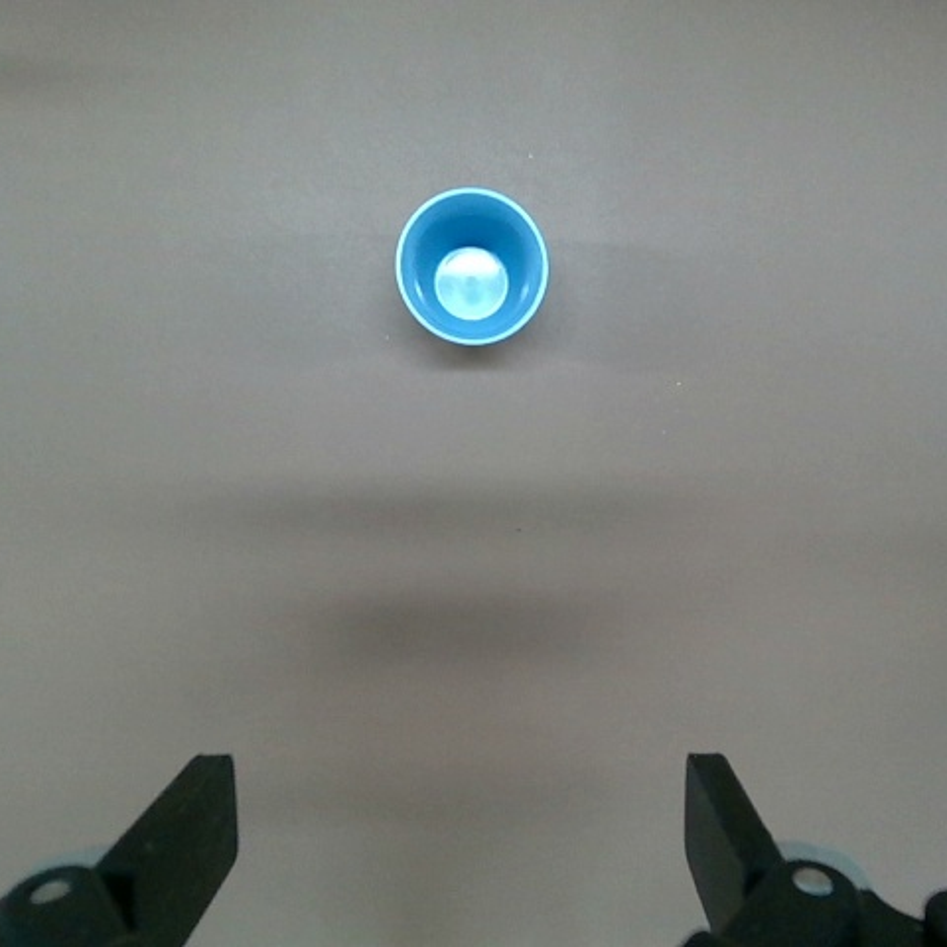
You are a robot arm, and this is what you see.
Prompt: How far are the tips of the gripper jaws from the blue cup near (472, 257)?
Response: About 39.4 centimeters straight-line.

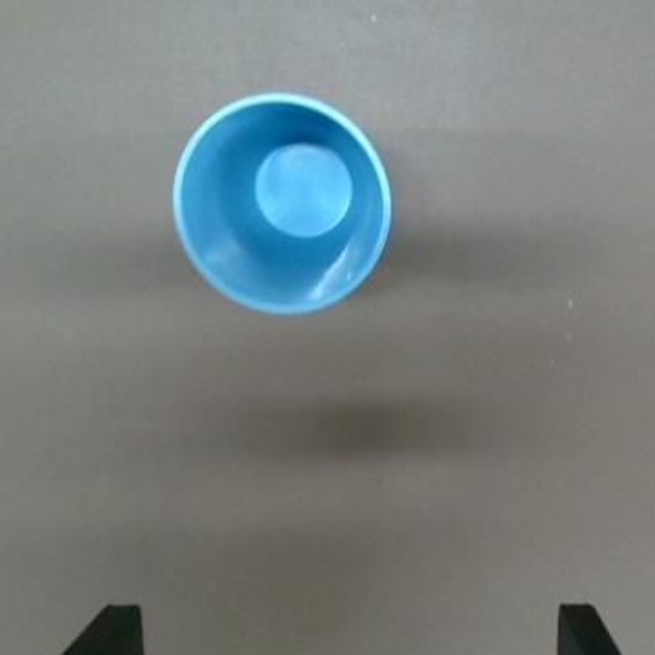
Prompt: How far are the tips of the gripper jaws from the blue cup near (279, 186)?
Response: About 25.3 centimeters straight-line.

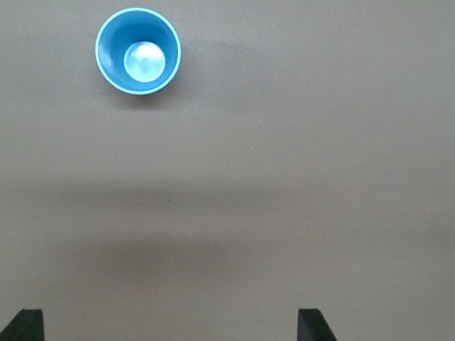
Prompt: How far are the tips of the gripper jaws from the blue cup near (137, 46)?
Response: About 39.3 centimeters straight-line.

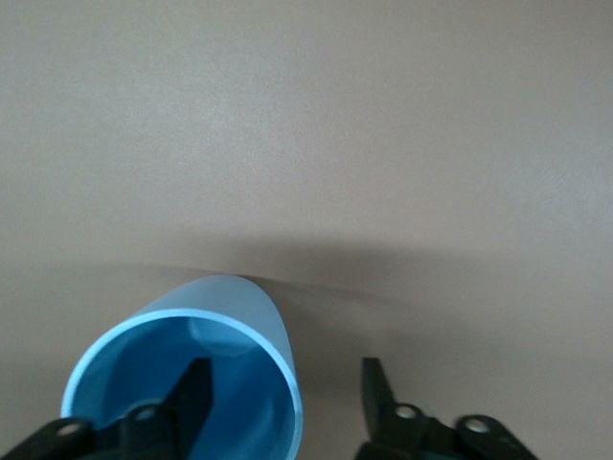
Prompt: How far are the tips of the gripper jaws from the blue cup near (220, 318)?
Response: About 5.4 centimeters straight-line.

